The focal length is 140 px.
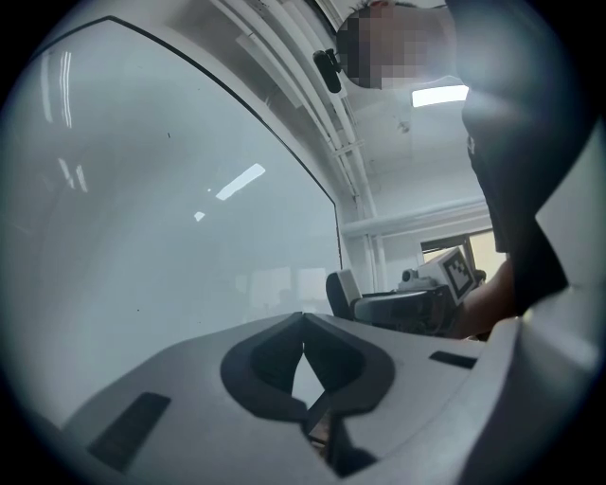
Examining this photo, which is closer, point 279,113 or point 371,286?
point 279,113

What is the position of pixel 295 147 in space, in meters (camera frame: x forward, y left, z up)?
(1.312, 0.081, 0.971)

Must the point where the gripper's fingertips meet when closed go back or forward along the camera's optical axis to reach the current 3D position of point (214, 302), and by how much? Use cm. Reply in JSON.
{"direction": "forward", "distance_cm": 9.4}

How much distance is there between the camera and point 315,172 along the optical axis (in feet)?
5.399

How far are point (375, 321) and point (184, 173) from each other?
1.123 ft

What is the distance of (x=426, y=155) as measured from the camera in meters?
1.965

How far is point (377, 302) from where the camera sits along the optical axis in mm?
136

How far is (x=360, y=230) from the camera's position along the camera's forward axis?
6.740ft

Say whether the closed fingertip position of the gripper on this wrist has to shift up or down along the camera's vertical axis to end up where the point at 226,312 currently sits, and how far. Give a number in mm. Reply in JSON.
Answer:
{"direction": "down", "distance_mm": 71}

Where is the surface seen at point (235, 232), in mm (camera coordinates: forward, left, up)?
(264, 134, 18)

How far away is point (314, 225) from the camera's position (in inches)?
23.12

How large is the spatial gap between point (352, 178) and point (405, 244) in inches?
53.61

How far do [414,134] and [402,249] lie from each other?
1.959 meters

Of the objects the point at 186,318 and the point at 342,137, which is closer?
the point at 186,318

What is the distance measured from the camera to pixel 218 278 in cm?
21.9

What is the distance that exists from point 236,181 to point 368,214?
2182mm

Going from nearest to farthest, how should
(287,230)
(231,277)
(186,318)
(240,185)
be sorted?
1. (186,318)
2. (231,277)
3. (240,185)
4. (287,230)

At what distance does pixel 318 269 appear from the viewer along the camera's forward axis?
547 mm

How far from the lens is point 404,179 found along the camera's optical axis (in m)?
2.124

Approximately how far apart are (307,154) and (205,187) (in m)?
1.630

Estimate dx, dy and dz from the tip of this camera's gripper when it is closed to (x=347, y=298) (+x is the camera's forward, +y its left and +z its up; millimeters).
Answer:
(43, -41, -12)

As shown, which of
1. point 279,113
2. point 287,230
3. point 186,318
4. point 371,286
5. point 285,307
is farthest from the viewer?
point 371,286

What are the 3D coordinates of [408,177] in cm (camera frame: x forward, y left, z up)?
(210.6, -188.2, 115.2)

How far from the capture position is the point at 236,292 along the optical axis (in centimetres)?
24.3

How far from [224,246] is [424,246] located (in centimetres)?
268.8

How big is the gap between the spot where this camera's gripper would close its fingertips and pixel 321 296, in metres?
0.457

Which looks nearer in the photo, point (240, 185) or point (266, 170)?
point (240, 185)
